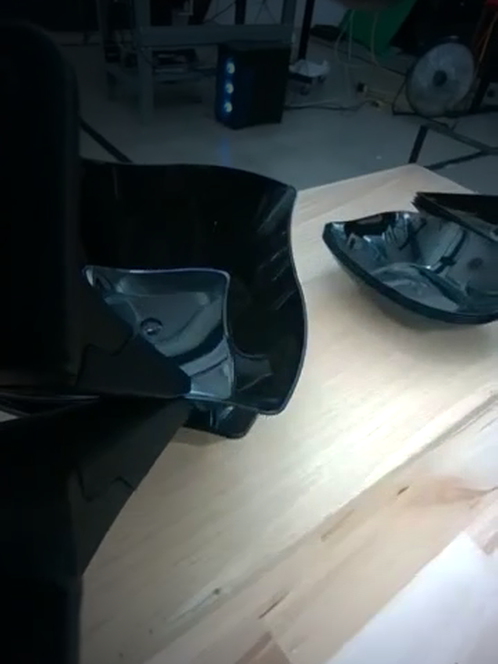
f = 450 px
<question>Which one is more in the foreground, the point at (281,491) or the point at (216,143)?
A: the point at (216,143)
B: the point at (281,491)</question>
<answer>B</answer>
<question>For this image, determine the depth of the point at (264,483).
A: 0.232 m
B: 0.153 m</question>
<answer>B</answer>
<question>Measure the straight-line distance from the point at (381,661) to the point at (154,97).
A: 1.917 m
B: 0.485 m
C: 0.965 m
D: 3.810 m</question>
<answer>D</answer>
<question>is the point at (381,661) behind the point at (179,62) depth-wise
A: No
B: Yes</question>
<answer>A</answer>
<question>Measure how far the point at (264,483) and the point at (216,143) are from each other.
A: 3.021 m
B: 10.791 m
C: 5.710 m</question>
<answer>A</answer>
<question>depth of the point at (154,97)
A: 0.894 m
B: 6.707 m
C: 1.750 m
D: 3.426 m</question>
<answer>D</answer>
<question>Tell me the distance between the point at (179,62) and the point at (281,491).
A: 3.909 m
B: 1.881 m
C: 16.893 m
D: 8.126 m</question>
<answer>A</answer>
